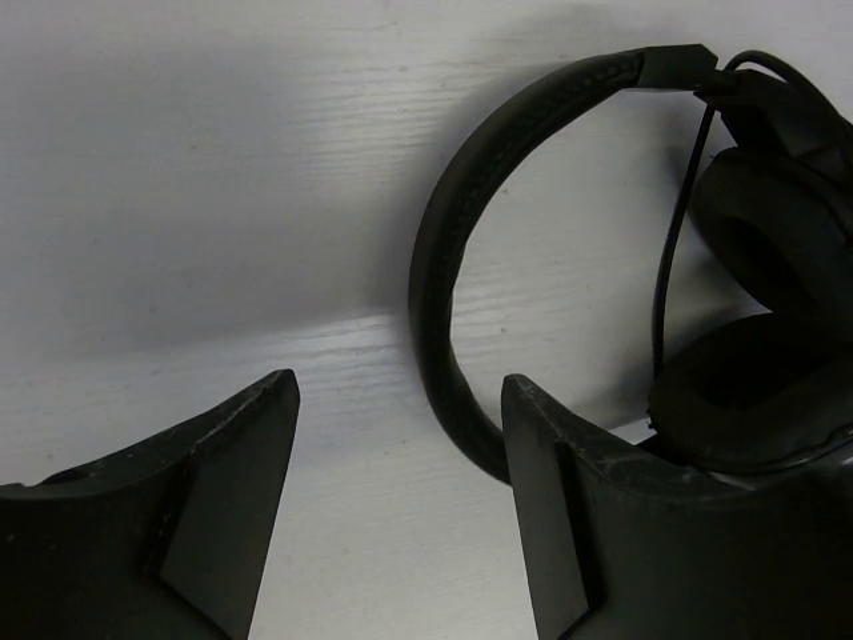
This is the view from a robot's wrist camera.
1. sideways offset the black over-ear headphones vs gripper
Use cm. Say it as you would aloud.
thirteen centimetres right
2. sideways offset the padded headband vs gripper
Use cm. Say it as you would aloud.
five centimetres right
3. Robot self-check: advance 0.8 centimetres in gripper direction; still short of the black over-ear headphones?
yes
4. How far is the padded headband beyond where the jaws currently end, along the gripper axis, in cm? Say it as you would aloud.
eight centimetres
